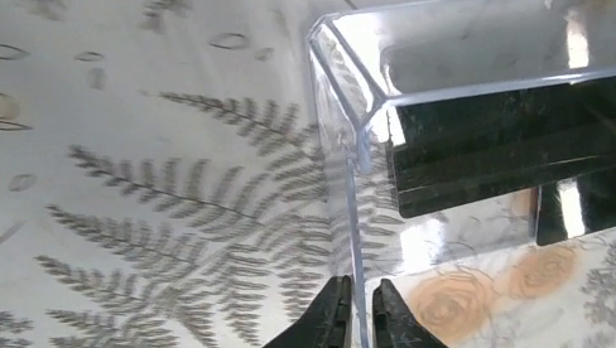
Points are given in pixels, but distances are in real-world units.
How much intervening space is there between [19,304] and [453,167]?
0.140 metres

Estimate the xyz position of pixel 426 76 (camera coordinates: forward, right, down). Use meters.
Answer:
(0.154, 0.034, -0.028)

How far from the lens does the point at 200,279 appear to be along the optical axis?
0.178 m

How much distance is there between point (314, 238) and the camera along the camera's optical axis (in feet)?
0.582

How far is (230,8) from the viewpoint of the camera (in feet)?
0.460

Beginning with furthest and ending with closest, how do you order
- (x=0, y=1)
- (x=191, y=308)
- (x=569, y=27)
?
(x=191, y=308) → (x=569, y=27) → (x=0, y=1)

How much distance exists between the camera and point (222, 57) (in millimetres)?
145

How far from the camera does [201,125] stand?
0.502 feet

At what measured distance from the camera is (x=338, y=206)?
173mm

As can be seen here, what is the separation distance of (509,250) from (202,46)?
0.419 ft

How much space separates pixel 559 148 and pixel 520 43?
0.040 metres

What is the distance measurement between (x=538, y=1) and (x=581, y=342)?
159 millimetres

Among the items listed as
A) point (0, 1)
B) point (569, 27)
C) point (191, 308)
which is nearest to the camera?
point (0, 1)

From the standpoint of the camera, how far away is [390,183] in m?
0.170

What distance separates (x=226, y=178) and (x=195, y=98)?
25 millimetres

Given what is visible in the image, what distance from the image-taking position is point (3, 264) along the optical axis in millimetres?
164

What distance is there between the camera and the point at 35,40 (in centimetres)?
13.7

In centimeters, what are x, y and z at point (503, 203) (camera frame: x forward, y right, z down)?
(18.1, 6.8, 1.0)

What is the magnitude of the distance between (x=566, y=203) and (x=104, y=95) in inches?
5.97

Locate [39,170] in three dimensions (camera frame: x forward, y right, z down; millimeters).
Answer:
(153, -70, 0)

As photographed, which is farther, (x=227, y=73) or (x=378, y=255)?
(x=378, y=255)

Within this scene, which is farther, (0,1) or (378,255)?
(378,255)
